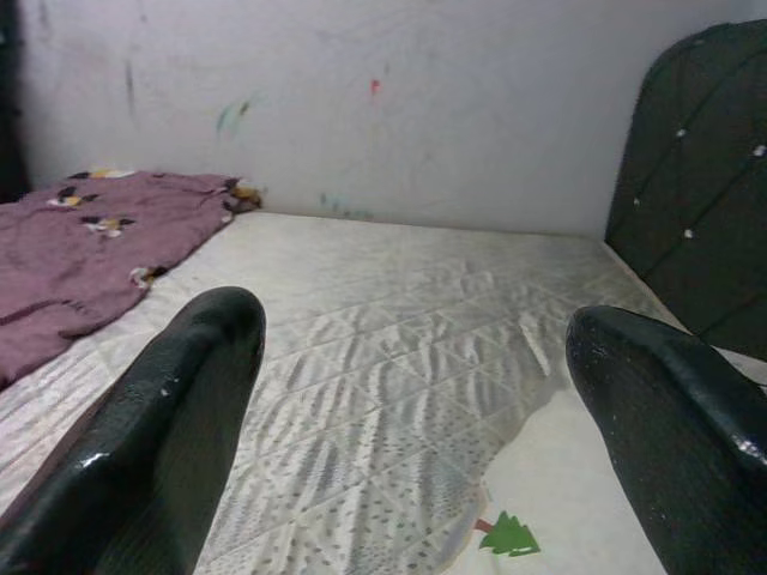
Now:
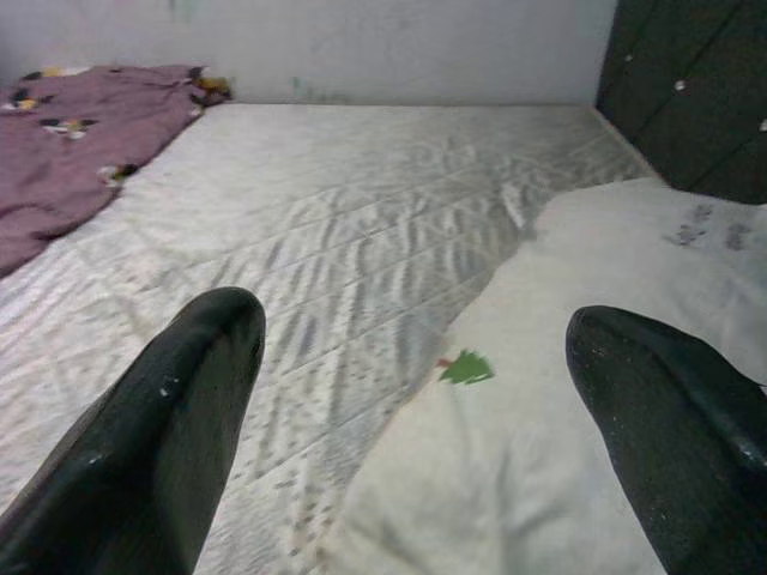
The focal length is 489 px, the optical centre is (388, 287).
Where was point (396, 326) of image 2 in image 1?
[419, 463]
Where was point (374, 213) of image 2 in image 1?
[396, 335]
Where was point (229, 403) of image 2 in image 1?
on the gripper
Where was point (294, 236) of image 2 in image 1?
[317, 354]
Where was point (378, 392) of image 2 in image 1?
[401, 540]
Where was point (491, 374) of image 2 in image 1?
[537, 548]
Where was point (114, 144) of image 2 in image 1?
[147, 245]
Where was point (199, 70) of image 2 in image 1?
[235, 181]
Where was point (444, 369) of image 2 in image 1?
[483, 534]
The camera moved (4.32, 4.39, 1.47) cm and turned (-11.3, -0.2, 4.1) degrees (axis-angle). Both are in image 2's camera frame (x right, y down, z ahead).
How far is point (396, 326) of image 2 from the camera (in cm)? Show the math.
Match in image 1: (419, 463)
Lens distortion: small
Without the rotation = (419, 463) rotated by (11.3, 0.2, -4.1) degrees = (428, 358)
Parallax in x = 428 - 396 = 32 px
Pixels from centre = 428 - 388 = 40 px
Depth = (focal length × move right - pixels from centre × move ahead) / parallax = (489 × 4.32 - 40 × 1.47) / 32 = (2112.48 - 58.8) / 32 = 2053.68 / 32 = 64.2 cm
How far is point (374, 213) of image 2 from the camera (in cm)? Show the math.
Match in image 1: (396, 335)
Lens distortion: small
Without the rotation = (396, 335) rotated by (11.3, 0.2, -4.1) degrees = (398, 238)
Parallax in y = 238 - 213 = 25 px
Pixels from centre = 238 - 287 = -49 px
Depth = (focal length × move down - pixels from centre × move ahead) / parallax = (489 × 4.39 - (-49) × 1.47) / 25 = (2146.71 - (-72.03)) / 25 = 2218.74 / 25 = 88.7 cm
